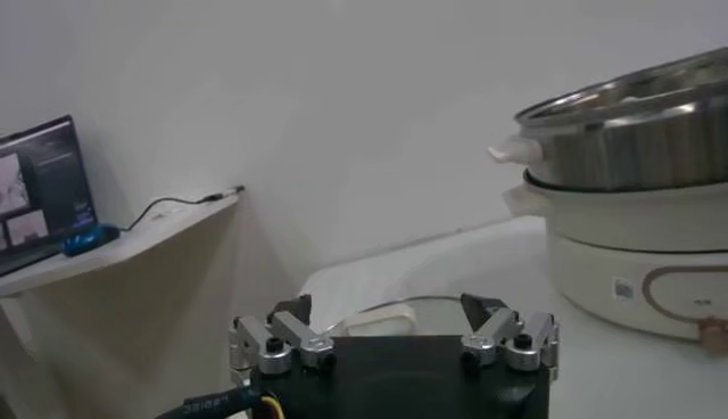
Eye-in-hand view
depth from camera for point x=600, y=343
In centimeters, please. Answer in a sentence. Point x=600, y=343 appears at a camera distance of 35.9 centimeters.
Of point x=198, y=146 and point x=580, y=276, which has the smaller depth? Answer in a sentence. In the depth comparison of point x=198, y=146 and point x=580, y=276, the closer one is point x=580, y=276.
What's the range from the camera to point x=587, y=350? In centimeters, please. Answer in a sentence. By my estimate, point x=587, y=350 is 35.6 centimeters from the camera.
